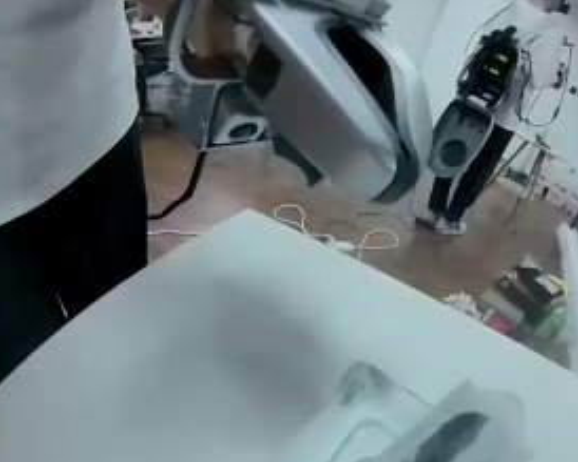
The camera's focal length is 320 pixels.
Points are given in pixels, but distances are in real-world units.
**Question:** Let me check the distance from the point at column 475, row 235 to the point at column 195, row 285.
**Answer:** 2.35 m

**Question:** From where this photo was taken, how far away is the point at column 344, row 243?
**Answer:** 1.82 m

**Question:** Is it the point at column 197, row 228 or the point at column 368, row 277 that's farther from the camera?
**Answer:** the point at column 197, row 228

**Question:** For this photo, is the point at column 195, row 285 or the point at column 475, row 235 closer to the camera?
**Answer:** the point at column 195, row 285

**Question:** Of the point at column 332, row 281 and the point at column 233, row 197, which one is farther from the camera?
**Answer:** the point at column 233, row 197

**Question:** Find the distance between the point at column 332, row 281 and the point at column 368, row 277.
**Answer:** 0.04 m

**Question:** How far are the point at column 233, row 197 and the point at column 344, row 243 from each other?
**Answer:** 0.78 m

